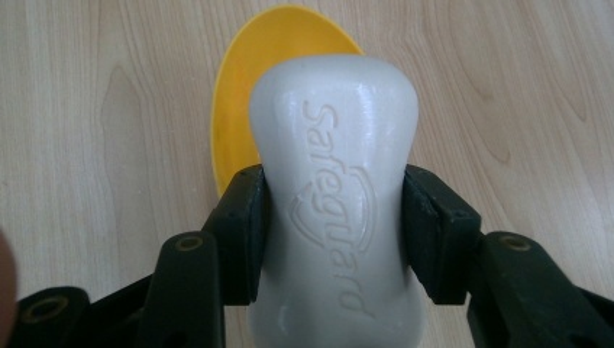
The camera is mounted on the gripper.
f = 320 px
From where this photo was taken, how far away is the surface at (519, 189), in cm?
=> 19.4 centimeters.
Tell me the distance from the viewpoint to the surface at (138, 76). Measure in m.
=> 0.186 meters.
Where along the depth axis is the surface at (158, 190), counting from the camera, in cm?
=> 17.5 centimeters.
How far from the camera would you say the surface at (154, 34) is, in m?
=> 0.191 meters.
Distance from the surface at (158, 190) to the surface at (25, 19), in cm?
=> 13.2 centimeters.
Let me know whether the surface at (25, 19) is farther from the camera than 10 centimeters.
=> Yes.
